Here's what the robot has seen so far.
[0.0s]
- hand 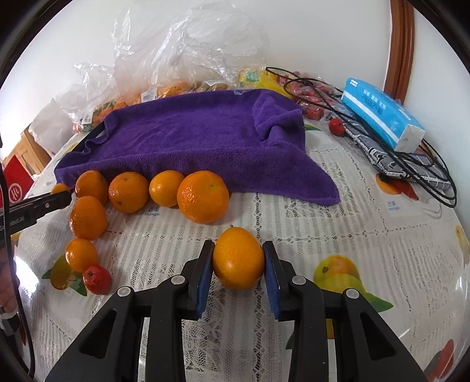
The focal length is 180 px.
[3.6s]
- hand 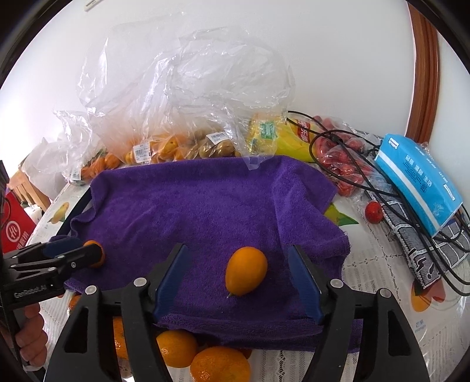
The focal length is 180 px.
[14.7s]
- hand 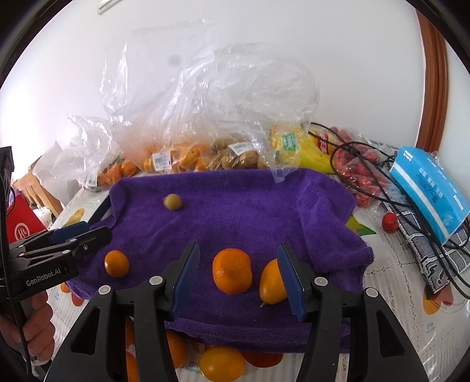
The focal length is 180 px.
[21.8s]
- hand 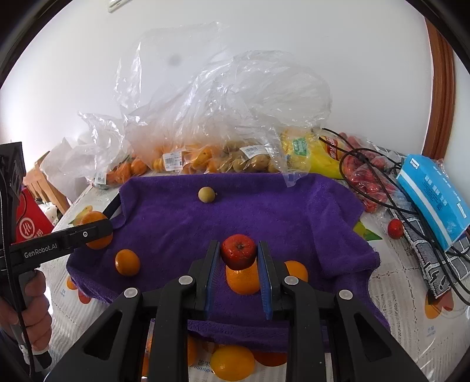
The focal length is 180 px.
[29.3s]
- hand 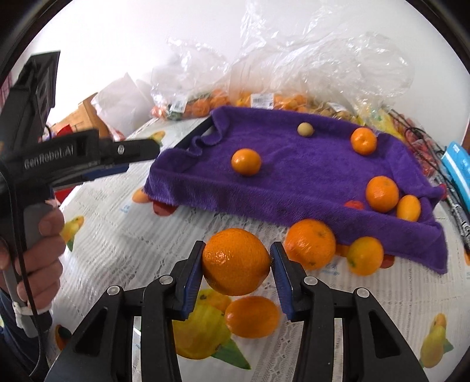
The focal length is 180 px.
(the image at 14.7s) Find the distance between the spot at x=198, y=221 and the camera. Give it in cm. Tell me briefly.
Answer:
About 23.3 cm.
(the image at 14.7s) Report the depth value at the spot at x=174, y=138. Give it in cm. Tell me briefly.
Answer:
28.7 cm from the camera.
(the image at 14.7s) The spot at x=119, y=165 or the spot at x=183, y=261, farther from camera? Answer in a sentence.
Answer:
I'd go with the spot at x=119, y=165.
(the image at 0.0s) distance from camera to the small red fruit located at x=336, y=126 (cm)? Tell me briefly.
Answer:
Maybe 23.0 cm.
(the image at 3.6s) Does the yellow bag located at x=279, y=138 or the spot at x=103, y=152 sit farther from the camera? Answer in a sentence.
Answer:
The farther one is the spot at x=103, y=152.
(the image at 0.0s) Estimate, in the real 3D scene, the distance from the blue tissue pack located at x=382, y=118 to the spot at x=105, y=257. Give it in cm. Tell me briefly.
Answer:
Best guess: 39.4 cm.
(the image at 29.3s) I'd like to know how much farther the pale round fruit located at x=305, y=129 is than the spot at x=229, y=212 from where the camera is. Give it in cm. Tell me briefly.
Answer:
Looks like 9.1 cm.
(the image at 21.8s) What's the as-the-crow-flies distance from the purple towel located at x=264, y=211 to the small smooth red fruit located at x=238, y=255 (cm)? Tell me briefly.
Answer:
Around 14.1 cm.
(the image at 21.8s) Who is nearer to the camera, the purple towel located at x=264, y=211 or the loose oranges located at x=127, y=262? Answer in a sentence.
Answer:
The loose oranges sit closer.
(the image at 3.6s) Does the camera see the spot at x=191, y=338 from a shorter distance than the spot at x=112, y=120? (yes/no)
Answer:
Yes
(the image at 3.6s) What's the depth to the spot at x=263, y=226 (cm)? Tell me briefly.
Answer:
About 19.4 cm from the camera.
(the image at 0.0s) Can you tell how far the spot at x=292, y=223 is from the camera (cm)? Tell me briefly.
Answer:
Approximately 14.4 cm.
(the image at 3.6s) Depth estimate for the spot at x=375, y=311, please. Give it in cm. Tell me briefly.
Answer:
Approximately 5.2 cm.
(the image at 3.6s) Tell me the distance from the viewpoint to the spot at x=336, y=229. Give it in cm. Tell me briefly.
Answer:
Roughly 14.1 cm from the viewpoint.
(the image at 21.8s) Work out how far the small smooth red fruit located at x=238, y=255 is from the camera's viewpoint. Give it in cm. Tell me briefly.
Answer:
Maybe 10.8 cm.
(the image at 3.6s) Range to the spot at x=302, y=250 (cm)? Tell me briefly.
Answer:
Looks like 9.8 cm.
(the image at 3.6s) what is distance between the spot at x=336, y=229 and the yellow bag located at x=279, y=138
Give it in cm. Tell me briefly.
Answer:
Around 17.7 cm.
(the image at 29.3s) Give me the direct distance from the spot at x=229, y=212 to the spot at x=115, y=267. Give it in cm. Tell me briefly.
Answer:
Around 13.5 cm.
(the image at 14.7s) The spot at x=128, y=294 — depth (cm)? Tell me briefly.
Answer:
Roughly 6.6 cm from the viewpoint.
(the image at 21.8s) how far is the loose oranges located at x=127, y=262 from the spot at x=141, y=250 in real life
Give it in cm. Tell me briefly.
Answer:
~4.0 cm
